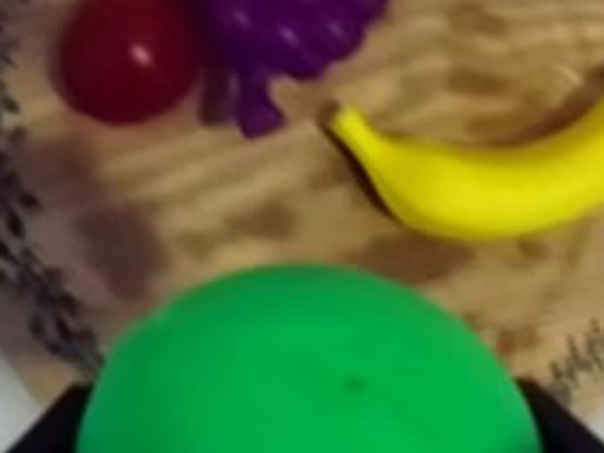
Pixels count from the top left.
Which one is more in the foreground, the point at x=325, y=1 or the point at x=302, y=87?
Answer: The point at x=325, y=1.
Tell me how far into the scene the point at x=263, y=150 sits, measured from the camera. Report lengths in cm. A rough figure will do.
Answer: 34 cm.
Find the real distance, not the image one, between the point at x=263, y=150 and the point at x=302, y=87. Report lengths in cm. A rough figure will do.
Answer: 3 cm.
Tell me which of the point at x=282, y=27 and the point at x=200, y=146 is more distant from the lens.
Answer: The point at x=200, y=146.
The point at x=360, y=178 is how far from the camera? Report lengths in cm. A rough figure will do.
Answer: 35 cm.
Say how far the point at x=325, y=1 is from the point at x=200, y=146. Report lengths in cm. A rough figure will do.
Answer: 8 cm.
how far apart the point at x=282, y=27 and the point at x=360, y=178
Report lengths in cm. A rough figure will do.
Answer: 9 cm.
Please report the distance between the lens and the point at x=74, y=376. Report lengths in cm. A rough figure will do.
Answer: 32 cm.
